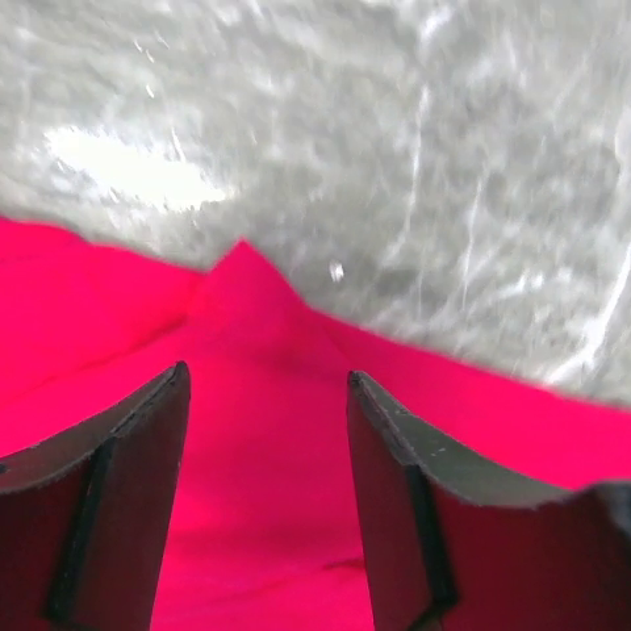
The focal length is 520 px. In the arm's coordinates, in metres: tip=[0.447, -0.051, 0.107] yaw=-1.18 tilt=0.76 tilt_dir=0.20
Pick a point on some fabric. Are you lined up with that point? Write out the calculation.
Fabric: pixel (9, 329)
Going straight down, the gripper lands at: (241, 331)
Gap right in the picture ~ -0.098 m
Gap up in the picture ~ 0.004 m
Picture right, in the arm's axes = (cos(yaw), sin(yaw)) = (cos(-1.18), sin(-1.18)) = (0.381, -0.925)
Picture up, in the arm's axes = (-sin(yaw), cos(yaw)) = (0.925, 0.381)
Move = gap right * picture right + gap up * picture up = -0.098 * (0.381, -0.925) + 0.004 * (0.925, 0.381) = (-0.034, 0.092) m
Goal = tip + move = (0.447, -0.051) + (-0.034, 0.092) = (0.413, 0.041) m
Distance to move = sqrt((-0.034)**2 + 0.092**2) = 0.098 m
Lined up (within 0.02 m)? 0.098 >= 0.02, so no
